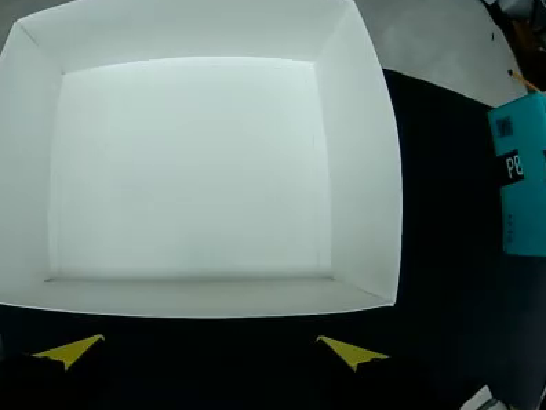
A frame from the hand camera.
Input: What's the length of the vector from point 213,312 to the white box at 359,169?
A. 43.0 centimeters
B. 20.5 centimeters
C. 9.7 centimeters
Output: B. 20.5 centimeters
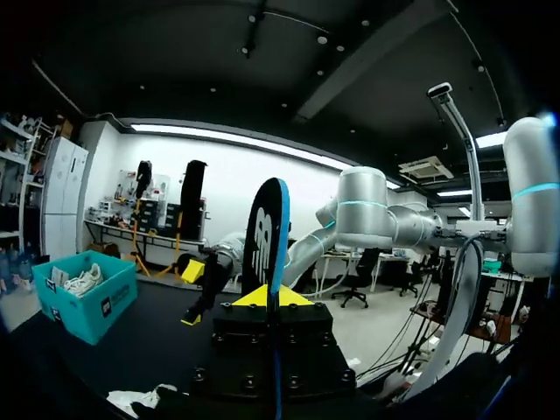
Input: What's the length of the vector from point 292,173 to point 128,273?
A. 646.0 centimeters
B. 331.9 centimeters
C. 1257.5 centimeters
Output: B. 331.9 centimeters
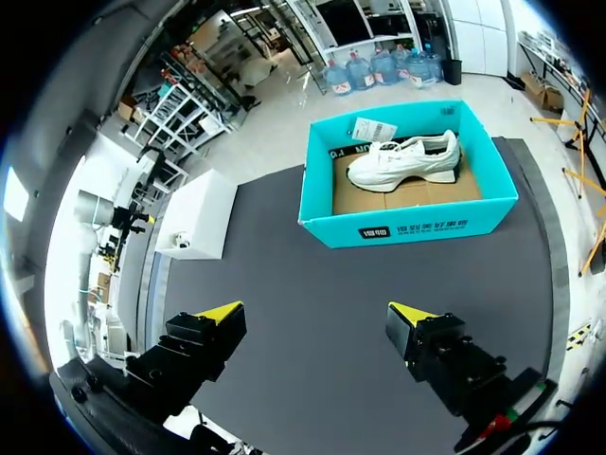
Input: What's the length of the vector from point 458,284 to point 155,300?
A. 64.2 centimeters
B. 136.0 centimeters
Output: B. 136.0 centimeters
